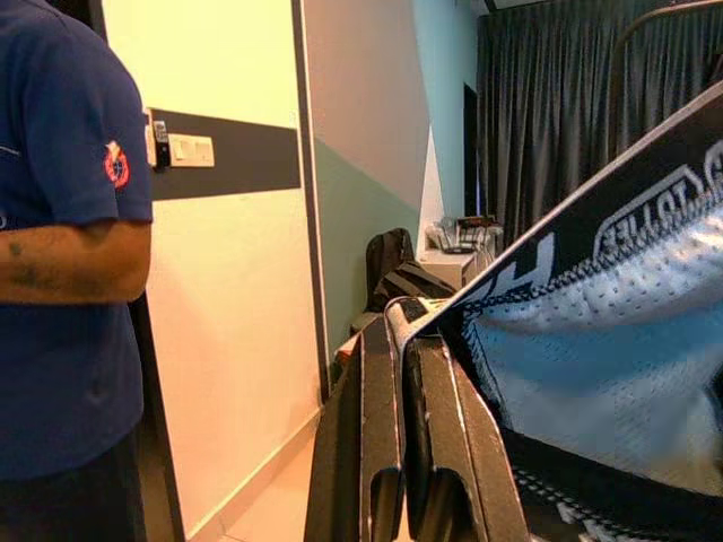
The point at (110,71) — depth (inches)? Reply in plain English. I'd say 20.1 in.
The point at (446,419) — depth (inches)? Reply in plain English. I'd say 2.8 in.
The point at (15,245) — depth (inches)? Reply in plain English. I'd say 18.4 in.
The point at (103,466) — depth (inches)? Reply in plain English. I'd say 23.8 in.
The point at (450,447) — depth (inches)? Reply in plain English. I'd say 2.6 in.
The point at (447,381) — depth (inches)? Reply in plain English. I'd say 3.0 in.
